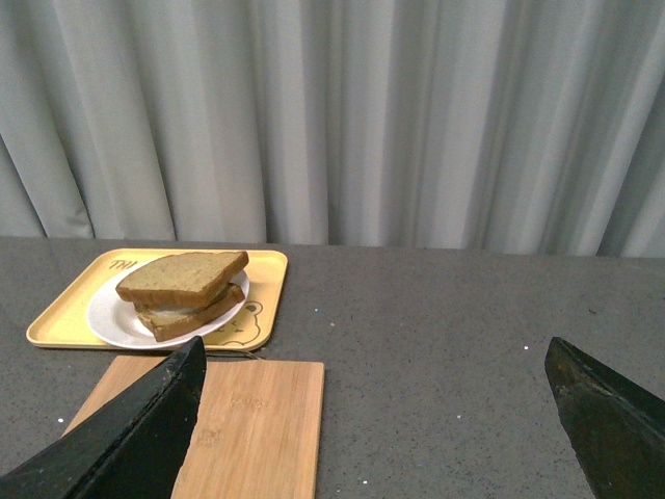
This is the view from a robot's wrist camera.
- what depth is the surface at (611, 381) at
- Maybe 8.0 centimetres.
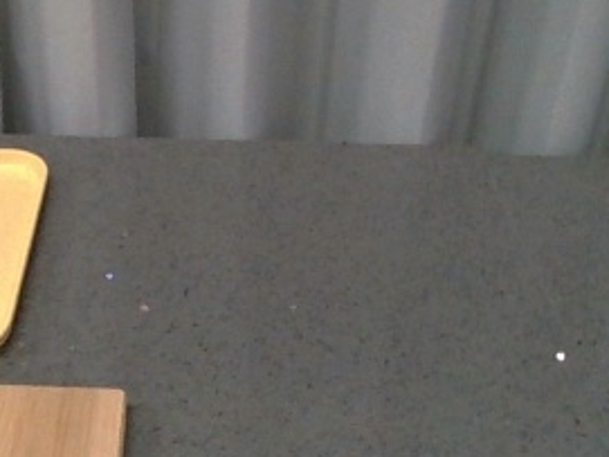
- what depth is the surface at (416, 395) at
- Maybe 50.9 centimetres.
